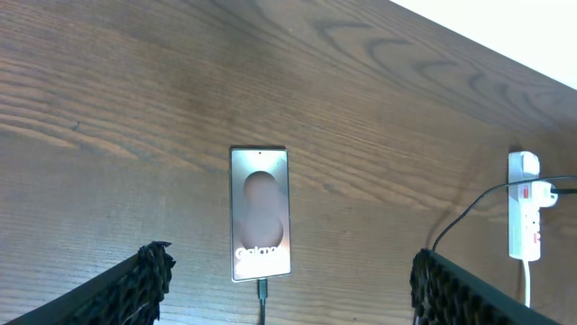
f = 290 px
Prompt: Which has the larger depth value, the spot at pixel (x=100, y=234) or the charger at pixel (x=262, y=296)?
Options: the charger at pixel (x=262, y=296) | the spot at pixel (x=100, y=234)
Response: the charger at pixel (x=262, y=296)

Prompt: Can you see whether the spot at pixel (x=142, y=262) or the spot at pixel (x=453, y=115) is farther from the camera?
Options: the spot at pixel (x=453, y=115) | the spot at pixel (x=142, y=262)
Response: the spot at pixel (x=453, y=115)

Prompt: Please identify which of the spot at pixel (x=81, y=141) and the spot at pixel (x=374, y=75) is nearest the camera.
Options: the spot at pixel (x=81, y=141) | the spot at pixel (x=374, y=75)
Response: the spot at pixel (x=81, y=141)

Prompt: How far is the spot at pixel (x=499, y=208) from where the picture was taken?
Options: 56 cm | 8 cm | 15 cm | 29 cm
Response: 56 cm

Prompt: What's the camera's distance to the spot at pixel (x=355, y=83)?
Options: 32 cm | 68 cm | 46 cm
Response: 46 cm

